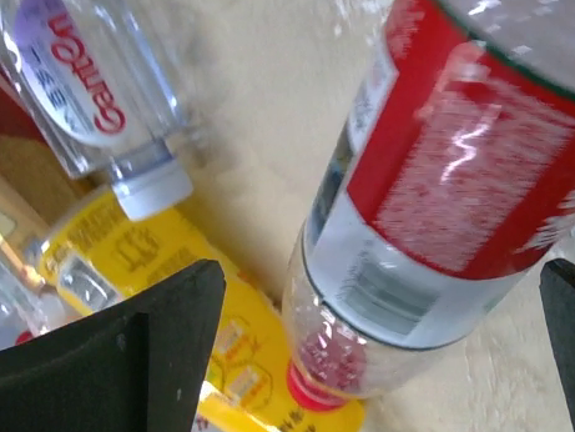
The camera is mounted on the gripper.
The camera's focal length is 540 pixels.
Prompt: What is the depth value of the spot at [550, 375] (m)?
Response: Around 0.190 meters.

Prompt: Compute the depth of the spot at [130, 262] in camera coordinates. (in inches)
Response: Around 10.4 inches.

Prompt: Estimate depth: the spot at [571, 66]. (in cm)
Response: Around 8.3 centimeters.

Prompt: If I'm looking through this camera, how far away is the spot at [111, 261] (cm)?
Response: Around 26.2 centimeters.

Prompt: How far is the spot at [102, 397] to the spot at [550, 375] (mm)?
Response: Around 164 millimeters.

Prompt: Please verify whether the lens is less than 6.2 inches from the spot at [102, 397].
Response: Yep.

